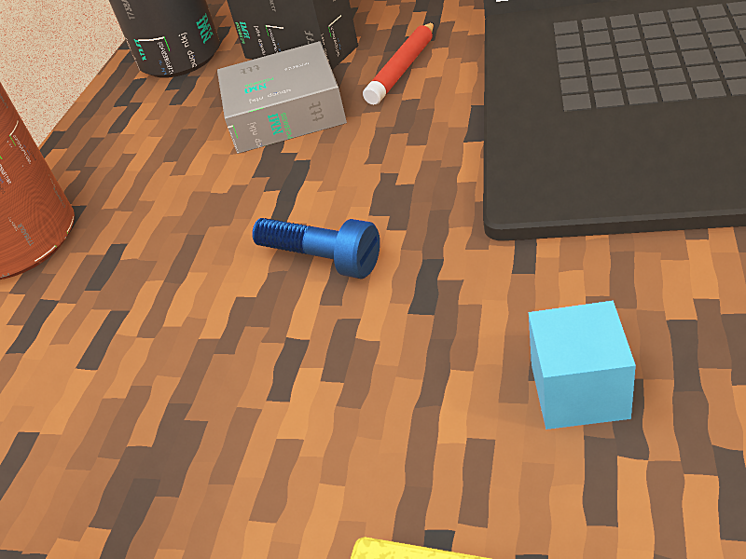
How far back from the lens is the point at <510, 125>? 47.3 centimeters
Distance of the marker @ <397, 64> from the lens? 55.0 centimeters
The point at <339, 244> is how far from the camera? 40.0 centimeters
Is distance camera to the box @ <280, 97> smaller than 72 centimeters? yes
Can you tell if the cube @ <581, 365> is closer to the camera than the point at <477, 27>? yes
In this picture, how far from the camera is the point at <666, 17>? 53.1 centimeters
